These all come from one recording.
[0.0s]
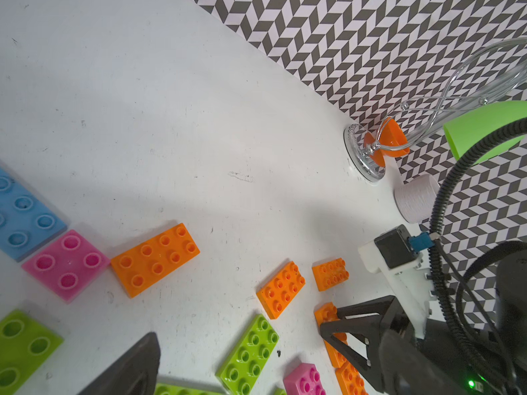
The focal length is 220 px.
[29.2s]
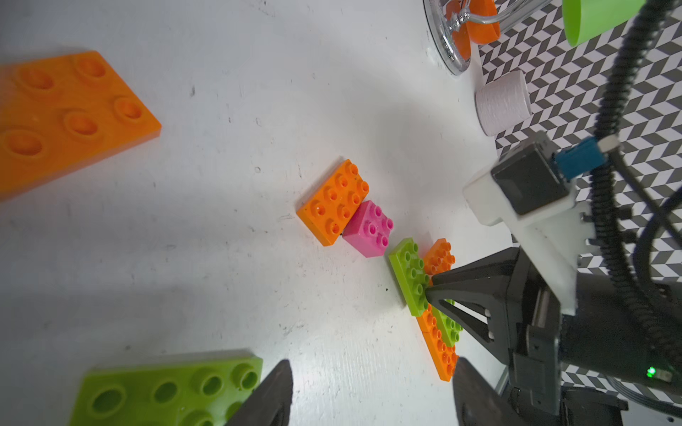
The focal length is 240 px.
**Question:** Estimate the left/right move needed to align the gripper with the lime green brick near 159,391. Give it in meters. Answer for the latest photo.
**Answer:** left: 0.081m

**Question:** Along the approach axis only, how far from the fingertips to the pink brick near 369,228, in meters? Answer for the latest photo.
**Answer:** 0.101m

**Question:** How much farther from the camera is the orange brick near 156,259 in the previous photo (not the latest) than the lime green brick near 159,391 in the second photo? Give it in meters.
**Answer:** 0.090m

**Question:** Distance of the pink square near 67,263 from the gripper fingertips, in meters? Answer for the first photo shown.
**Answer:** 0.135m

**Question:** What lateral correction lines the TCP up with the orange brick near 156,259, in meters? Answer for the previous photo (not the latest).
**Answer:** left: 0.083m

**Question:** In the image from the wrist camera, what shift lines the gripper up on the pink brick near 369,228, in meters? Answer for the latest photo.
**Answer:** right: 0.009m / up: 0.003m

